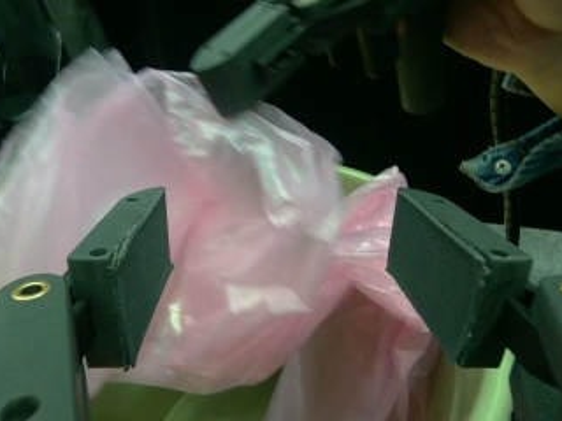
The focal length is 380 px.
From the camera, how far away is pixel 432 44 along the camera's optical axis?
0.198 m

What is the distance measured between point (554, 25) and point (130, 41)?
55.05 inches

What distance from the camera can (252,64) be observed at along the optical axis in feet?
0.450

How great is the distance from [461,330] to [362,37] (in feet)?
0.407

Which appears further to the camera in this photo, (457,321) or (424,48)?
(424,48)

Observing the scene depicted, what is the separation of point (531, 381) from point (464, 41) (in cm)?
18.5

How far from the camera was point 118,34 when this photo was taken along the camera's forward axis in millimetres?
1301

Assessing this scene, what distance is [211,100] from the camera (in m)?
0.141

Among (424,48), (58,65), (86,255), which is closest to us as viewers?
(86,255)

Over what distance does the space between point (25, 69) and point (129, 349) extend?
2417mm

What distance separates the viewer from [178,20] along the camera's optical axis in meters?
1.192

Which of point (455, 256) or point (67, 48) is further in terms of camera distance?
point (67, 48)

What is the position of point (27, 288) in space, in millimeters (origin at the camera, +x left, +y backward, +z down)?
(45, -64, 14)

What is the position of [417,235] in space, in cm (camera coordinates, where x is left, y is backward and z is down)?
(-3.0, -8.8, 0.6)

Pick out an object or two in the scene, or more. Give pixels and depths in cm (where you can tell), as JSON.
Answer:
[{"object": "bag", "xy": [230, 228]}, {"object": "denim sleeve", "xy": [554, 149], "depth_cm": 23.3}]

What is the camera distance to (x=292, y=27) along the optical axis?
0.465ft

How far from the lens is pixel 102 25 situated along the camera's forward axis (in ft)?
4.268

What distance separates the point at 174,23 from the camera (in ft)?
3.945
